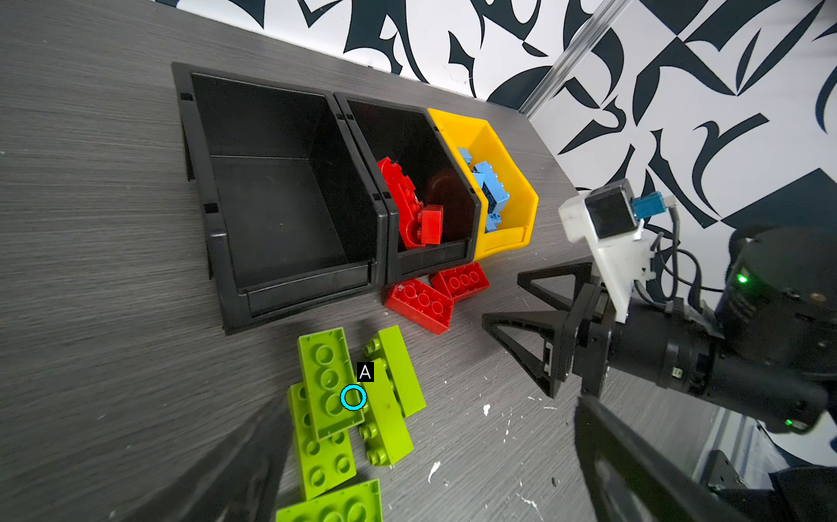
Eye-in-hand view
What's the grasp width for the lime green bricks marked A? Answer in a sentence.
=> The lime green bricks marked A measures 1.4 in across.
